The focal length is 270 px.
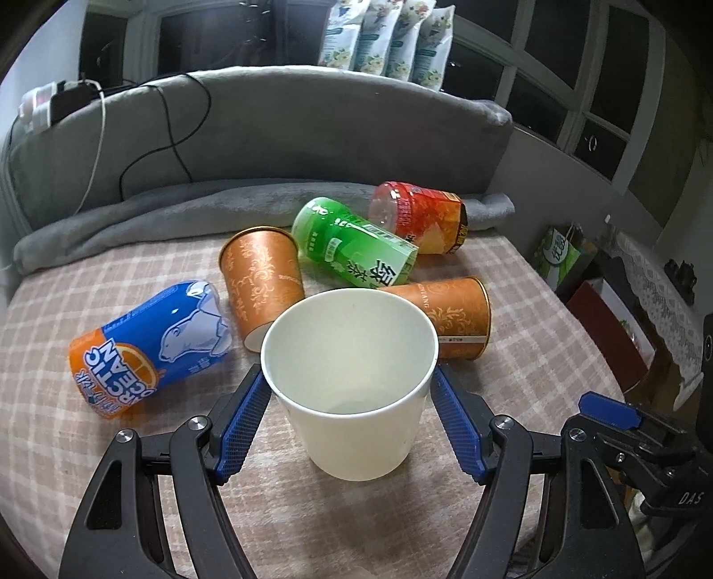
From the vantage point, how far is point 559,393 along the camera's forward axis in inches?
8.27

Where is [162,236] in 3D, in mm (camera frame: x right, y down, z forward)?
(-231, -73, 273)

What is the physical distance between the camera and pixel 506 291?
31.2 cm

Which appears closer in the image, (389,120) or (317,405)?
(317,405)

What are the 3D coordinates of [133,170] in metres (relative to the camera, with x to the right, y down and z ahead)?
(-0.277, -0.160, 0.239)

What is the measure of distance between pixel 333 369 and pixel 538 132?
1818 millimetres

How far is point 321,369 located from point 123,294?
0.774 feet

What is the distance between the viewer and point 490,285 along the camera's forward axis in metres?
0.315

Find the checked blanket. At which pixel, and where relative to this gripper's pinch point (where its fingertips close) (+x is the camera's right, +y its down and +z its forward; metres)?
[311,511], offset (-0.025, 0.099, 0.000)

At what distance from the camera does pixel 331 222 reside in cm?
24.5

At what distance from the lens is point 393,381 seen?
5.94 inches

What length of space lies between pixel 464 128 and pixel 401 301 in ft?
1.165

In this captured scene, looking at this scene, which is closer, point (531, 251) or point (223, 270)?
point (223, 270)

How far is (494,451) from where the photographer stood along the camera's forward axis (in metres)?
0.066

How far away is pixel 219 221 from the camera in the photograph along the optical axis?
0.287 m

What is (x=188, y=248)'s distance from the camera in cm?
27.7

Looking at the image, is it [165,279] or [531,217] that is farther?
[531,217]

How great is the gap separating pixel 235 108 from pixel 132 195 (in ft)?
0.592
